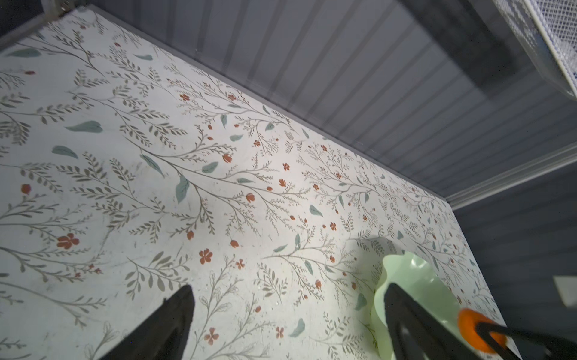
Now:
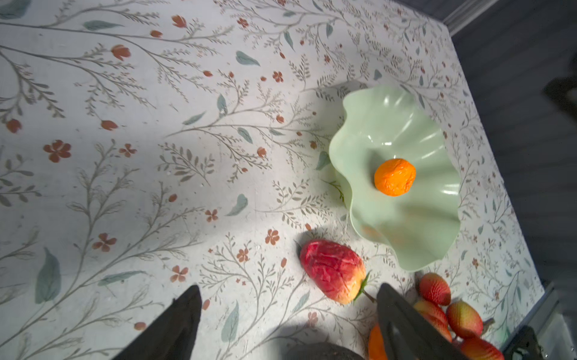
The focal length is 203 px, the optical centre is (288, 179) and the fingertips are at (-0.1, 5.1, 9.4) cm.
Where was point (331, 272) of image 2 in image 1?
out of view
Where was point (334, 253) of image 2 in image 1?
out of view
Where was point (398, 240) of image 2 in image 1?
out of view
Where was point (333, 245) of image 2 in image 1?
out of view
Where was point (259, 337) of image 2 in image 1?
out of view
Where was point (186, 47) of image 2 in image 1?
[283, 199]
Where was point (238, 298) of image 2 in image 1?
out of view
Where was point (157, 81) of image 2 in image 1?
[264, 218]
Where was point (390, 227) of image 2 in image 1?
out of view
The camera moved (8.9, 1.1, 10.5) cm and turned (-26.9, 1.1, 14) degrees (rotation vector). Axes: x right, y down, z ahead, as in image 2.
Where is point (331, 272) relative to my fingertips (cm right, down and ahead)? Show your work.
Same point in image 1: out of view, so can't triangulate
Depth by eye ≈ 20.5 cm
Right of the camera ≈ 4.3 cm
Down from the camera ≈ 8.8 cm
Offset = (right, down, depth) - fingertips = (4.3, 8.8, 20.5) - (-0.1, 5.1, 9.4) = (4.4, 3.7, 11.1) cm
Would the fingertips close on that exact spot? no
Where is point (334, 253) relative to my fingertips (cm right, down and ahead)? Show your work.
Same point in image 1: out of view, so can't triangulate
Depth by eye ≈ 21.3 cm
Right of the camera ≈ 4.8 cm
Down from the camera ≈ 7.3 cm
Offset = (right, down, depth) - fingertips = (4.8, 7.3, 21.3) - (-0.1, 5.1, 9.4) = (4.9, 2.2, 11.9) cm
Would the fingertips close on that exact spot? no
